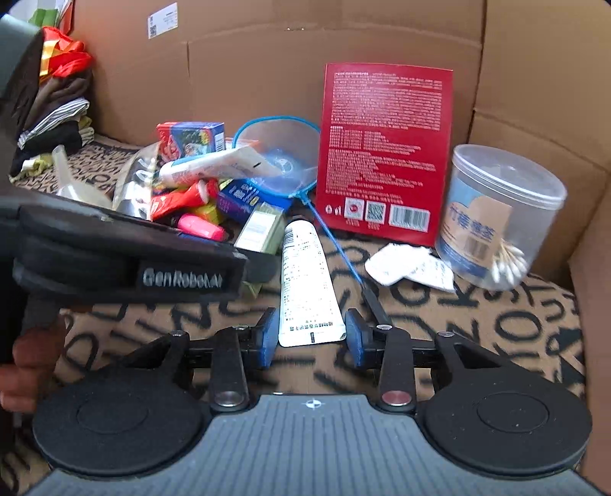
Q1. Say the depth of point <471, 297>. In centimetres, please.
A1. 17.7 centimetres

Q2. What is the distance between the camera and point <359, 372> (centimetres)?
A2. 13.7 centimetres

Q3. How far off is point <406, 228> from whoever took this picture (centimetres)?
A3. 20.8 centimetres

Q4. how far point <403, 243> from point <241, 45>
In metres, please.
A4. 0.268 metres

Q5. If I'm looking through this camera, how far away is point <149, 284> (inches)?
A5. 2.8 inches

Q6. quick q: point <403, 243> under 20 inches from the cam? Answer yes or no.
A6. yes

